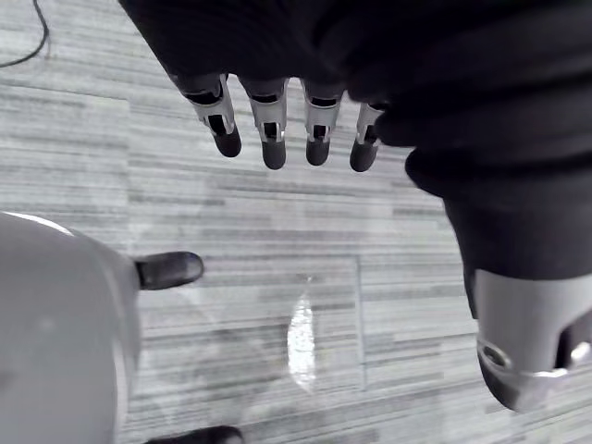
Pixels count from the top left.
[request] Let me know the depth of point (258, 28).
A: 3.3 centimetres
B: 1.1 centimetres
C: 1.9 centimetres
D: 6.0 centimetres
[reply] D
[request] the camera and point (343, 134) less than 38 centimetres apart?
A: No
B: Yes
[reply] A
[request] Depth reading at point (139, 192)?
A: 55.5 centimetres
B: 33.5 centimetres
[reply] A
